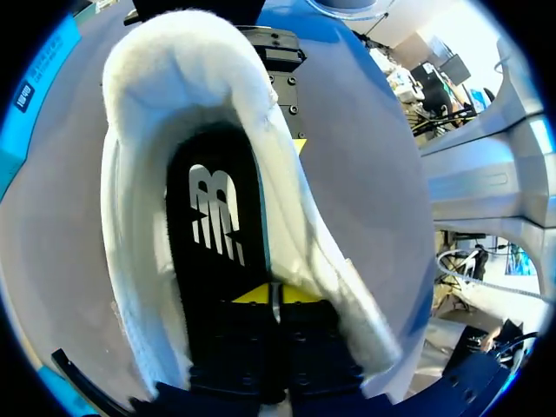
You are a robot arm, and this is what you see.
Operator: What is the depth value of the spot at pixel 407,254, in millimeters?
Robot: Around 197 mm.
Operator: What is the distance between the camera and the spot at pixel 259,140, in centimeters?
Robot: Around 7.5 cm.
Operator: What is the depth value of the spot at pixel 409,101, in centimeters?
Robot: Around 136.0 cm.
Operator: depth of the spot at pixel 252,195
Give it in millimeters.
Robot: Around 109 mm.
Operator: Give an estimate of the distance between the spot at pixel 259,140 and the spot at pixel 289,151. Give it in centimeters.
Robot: Around 1.4 cm.
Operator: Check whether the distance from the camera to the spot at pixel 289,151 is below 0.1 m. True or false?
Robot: True.
